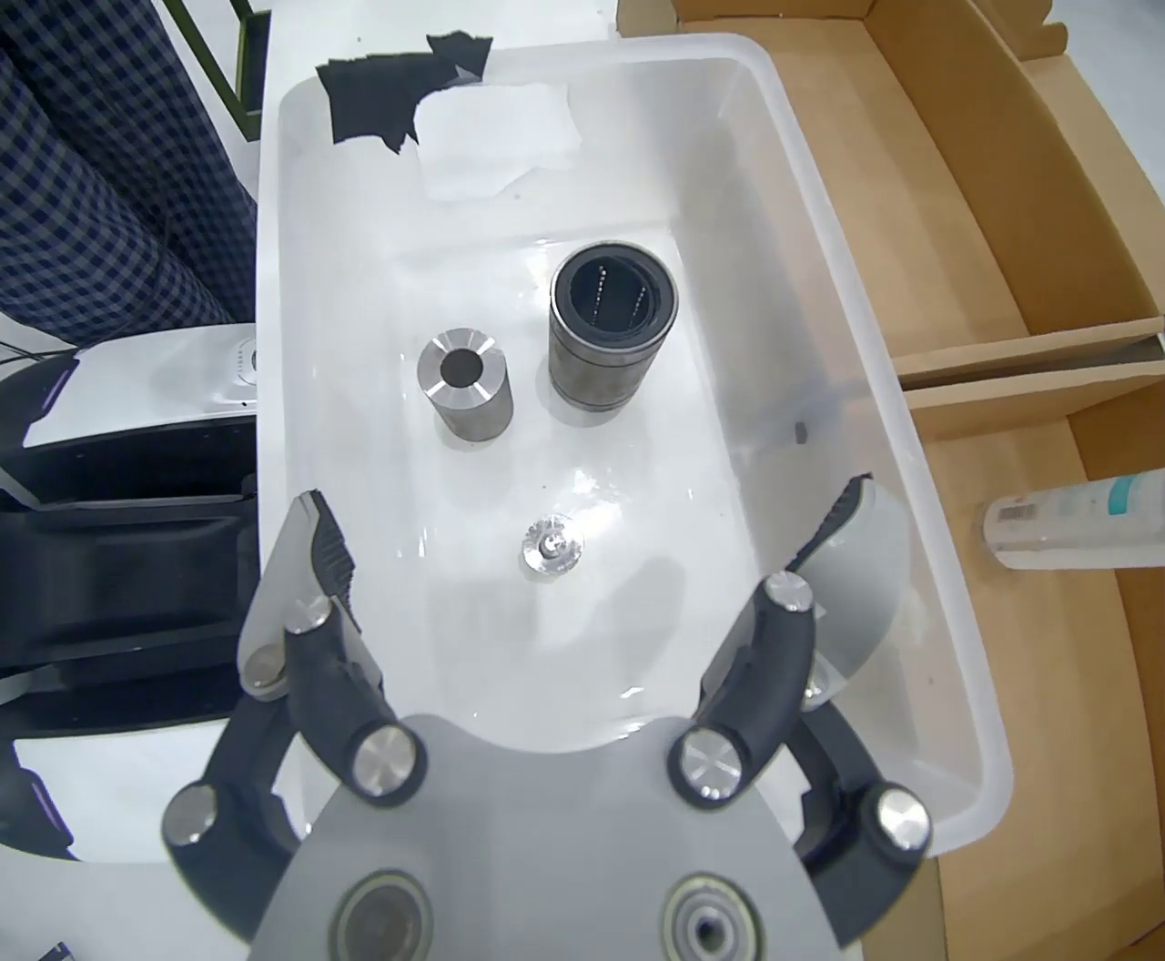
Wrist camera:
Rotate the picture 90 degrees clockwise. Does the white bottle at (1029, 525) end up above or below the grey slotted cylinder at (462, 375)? Below.
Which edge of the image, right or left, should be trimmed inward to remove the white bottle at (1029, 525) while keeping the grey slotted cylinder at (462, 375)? Right.
